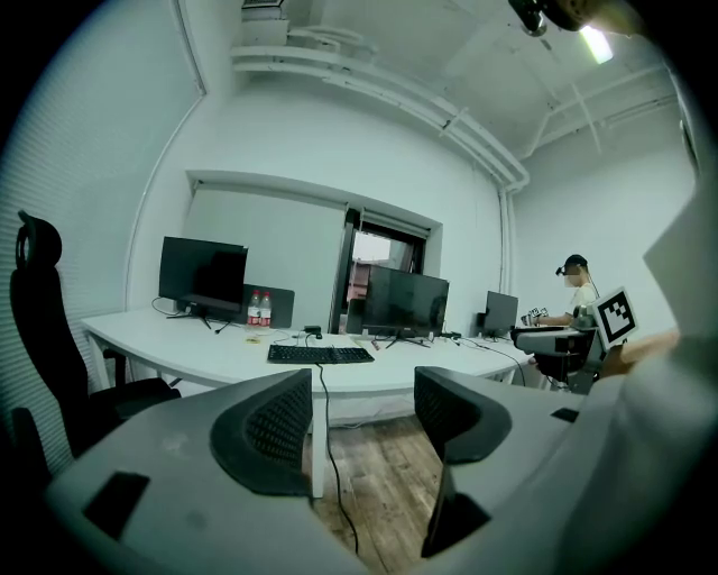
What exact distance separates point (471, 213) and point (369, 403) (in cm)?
208.7

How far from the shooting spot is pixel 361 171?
115.5cm

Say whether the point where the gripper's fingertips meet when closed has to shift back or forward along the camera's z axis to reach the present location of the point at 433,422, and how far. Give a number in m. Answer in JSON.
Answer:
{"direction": "back", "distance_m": 0.043}

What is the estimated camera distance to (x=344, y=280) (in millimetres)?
1364

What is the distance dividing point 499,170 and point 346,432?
3.181 m

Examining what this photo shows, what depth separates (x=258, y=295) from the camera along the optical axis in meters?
0.858

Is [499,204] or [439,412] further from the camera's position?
[499,204]

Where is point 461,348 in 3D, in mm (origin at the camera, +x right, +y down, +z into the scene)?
(687, 420, 1027)

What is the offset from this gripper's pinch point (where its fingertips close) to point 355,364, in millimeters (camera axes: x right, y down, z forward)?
(-33, 260, 544)

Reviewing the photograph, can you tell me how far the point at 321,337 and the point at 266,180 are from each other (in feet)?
3.728

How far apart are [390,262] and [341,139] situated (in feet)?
3.833

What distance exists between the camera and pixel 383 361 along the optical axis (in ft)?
2.387

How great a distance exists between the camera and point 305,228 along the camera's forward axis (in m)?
1.182

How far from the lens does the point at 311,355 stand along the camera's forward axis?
0.627 metres

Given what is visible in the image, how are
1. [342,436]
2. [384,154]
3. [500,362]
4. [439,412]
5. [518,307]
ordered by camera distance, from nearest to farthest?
[439,412] < [500,362] < [342,436] < [384,154] < [518,307]

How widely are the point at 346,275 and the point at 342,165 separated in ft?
2.824

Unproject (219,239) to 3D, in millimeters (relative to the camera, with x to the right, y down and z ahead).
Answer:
(-1022, -345, 988)

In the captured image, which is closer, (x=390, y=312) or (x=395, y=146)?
(x=390, y=312)

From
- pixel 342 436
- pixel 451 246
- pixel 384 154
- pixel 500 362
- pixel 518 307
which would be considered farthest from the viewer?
pixel 518 307

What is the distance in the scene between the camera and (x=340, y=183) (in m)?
1.105

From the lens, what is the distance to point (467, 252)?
149.6 centimetres

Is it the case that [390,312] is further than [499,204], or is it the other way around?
[499,204]

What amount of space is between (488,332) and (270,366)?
1835mm

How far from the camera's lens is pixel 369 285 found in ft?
3.072

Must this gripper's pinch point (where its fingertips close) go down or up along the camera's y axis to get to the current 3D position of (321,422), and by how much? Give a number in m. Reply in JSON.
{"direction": "down", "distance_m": 0.421}

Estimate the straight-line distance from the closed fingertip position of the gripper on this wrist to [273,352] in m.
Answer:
0.614

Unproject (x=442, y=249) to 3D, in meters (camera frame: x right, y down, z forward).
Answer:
(0.710, -0.330, 1.381)
